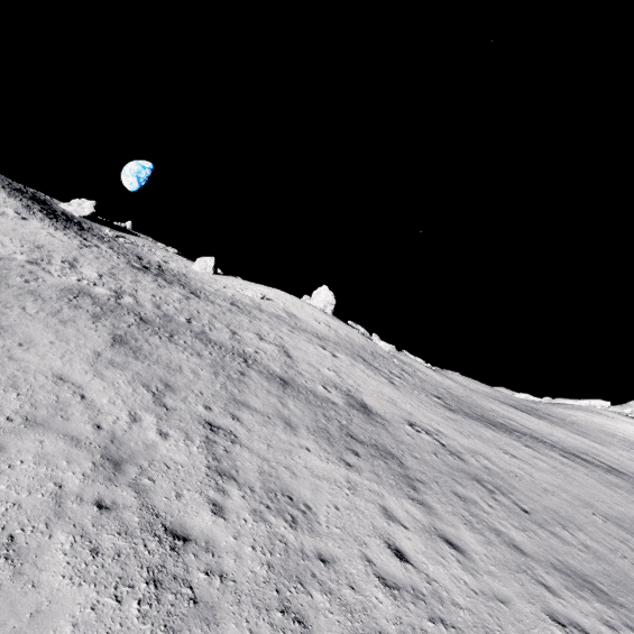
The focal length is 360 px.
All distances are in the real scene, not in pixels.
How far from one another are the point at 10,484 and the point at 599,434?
58927 millimetres

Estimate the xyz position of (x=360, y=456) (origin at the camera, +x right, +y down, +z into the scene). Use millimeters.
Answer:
(1454, 4631, 11896)

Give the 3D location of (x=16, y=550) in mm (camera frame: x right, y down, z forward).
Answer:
(-4052, 3152, 4899)

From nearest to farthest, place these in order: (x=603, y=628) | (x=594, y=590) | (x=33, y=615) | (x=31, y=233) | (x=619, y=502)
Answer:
(x=33, y=615) < (x=603, y=628) < (x=594, y=590) < (x=619, y=502) < (x=31, y=233)

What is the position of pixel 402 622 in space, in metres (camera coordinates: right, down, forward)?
(1.47, 5.27, 6.18)

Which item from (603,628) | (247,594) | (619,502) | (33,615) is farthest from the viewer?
(619,502)

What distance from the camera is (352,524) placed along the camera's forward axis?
27.2 feet

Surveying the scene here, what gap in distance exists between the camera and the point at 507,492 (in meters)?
13.6

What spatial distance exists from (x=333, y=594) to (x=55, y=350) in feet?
33.2

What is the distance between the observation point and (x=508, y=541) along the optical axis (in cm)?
1011

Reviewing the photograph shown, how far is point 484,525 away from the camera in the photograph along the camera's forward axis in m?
10.5

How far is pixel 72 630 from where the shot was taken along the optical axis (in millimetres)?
4265

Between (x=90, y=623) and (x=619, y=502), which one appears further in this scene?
(x=619, y=502)

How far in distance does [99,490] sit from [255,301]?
30172 mm

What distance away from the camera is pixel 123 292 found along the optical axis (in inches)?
798

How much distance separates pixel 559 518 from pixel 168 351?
1597cm

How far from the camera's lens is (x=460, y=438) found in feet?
60.0

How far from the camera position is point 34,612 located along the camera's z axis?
14.1ft

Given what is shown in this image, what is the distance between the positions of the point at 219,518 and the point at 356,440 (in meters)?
6.95

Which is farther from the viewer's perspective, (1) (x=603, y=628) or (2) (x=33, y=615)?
(1) (x=603, y=628)

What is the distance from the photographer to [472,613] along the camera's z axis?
699 cm

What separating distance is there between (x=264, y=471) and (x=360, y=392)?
11240mm
